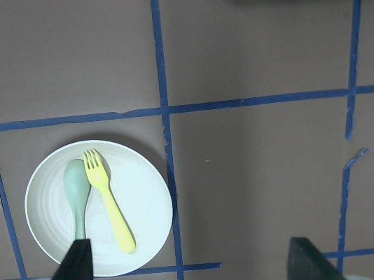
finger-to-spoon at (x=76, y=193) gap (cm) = 31.0
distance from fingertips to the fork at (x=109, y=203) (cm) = 30.5
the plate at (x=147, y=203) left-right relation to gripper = left
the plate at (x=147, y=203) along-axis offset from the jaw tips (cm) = 29.4
